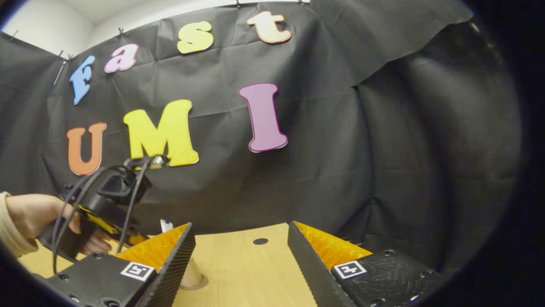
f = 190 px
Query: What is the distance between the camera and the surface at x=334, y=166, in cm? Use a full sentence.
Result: From the viewpoint of this photo, the surface at x=334, y=166 is 71.4 cm away.
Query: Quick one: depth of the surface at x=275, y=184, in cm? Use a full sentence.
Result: The surface at x=275, y=184 sits 72.3 cm from the camera.
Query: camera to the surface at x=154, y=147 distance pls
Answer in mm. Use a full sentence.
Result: From the viewpoint of this photo, the surface at x=154, y=147 is 682 mm away.
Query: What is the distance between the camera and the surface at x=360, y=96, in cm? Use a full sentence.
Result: The camera is separated from the surface at x=360, y=96 by 70.0 cm.
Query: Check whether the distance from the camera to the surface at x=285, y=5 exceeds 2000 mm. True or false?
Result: False.
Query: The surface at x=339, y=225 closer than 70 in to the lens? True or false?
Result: True.
